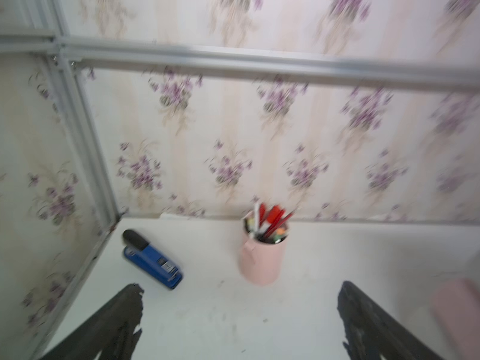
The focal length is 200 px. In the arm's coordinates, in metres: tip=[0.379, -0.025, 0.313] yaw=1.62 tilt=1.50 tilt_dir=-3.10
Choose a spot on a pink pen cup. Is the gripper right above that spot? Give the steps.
Pink pen cup: pixel (259, 259)
Where the gripper would land: below the image
Error right in the image ≈ 0.059 m
Error up in the image ≈ 0.196 m
Image right, in the arm's axes = (cos(yaw), sin(yaw)) = (cos(1.62), sin(1.62)) = (-0.049, 0.999)
Image up, in the arm's axes = (-sin(yaw), cos(yaw)) = (-0.999, -0.049)
Move = error right × image right + error up × image up = 0.059 × (-0.049, 0.999) + 0.196 × (-0.999, -0.049) = (-0.199, 0.049) m
Goal = tip + move = (0.379, -0.025) + (-0.199, 0.049) = (0.180, 0.024) m
Distance to move = √((-0.199)² + 0.049²) = 0.205 m
Lined up (within 0.02 m)? 0.205 ≥ 0.02, so no
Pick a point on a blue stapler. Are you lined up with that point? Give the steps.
Blue stapler: pixel (152, 260)
Where the gripper would land: below the image
Error right in the image ≈ -0.149 m
Error up in the image ≈ 0.210 m
Image right, in the arm's axes = (cos(yaw), sin(yaw)) = (cos(1.62), sin(1.62)) = (-0.049, 0.999)
Image up, in the arm's axes = (-sin(yaw), cos(yaw)) = (-0.999, -0.049)
Move = error right × image right + error up × image up = -0.149 × (-0.049, 0.999) + 0.210 × (-0.999, -0.049) = (-0.202, -0.159) m
Goal = tip + move = (0.379, -0.025) + (-0.202, -0.159) = (0.177, -0.184) m
Distance to move = √((-0.202)² + (-0.159)²) = 0.257 m
Lined up (within 0.02 m)? 0.257 ≥ 0.02, so no
